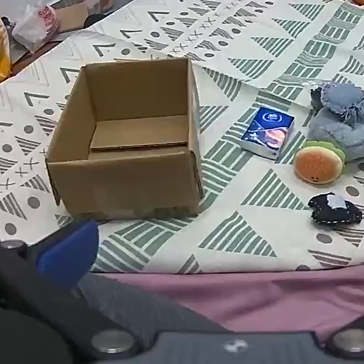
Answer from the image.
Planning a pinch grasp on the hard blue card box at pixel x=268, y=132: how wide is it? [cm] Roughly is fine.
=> 6 cm.
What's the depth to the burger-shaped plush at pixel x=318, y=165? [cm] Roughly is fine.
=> 50 cm.
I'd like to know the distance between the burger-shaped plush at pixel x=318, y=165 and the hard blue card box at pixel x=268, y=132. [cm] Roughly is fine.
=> 9 cm.
